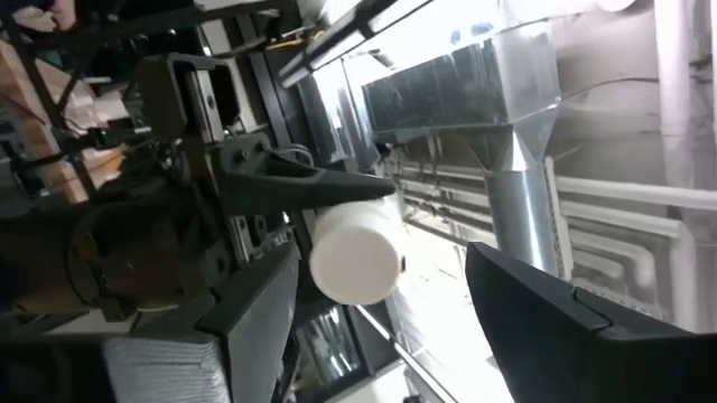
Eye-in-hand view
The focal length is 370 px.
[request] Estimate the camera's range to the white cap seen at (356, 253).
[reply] 136 millimetres
